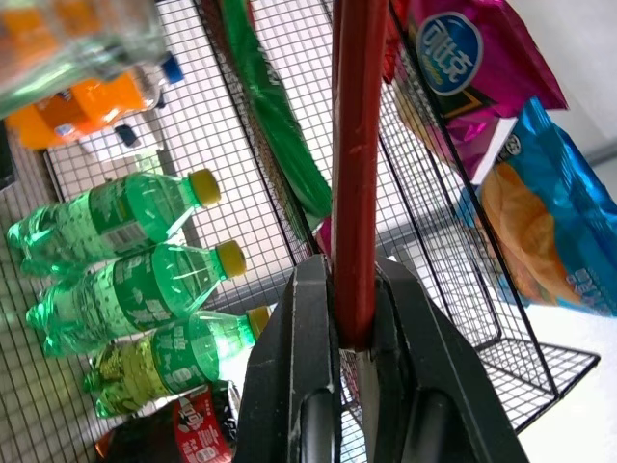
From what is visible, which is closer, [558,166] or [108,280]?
[558,166]

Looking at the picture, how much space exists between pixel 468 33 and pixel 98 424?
402 mm

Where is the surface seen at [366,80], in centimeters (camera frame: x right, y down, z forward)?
(1.0, -2.5, 6.4)

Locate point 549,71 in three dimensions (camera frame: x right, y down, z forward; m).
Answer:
(0.149, -0.098, 0.233)

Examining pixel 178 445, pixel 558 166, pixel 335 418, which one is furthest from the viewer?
pixel 178 445

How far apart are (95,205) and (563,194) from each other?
0.314 meters

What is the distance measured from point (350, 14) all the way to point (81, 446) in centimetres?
34.0

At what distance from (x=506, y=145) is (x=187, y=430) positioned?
11.66 inches

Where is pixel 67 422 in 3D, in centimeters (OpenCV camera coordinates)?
(-17.5, 13.9, 27.2)

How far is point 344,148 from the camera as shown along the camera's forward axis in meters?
0.067

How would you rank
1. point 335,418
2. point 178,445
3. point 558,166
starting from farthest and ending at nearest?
1. point 178,445
2. point 558,166
3. point 335,418

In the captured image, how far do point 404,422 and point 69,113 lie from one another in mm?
369

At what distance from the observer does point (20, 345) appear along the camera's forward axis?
25.7 cm

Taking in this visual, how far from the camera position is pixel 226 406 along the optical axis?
290mm

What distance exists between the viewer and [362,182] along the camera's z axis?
6.7 centimetres

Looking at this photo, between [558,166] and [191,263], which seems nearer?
[558,166]

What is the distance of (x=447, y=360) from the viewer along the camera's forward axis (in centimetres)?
6.4

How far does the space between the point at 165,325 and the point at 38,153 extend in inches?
8.64

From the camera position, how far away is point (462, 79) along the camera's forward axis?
0.821 ft

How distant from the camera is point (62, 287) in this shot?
286mm

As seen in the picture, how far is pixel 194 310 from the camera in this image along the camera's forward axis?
30.7 centimetres

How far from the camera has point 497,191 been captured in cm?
24.9

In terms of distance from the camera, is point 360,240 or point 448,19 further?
point 448,19
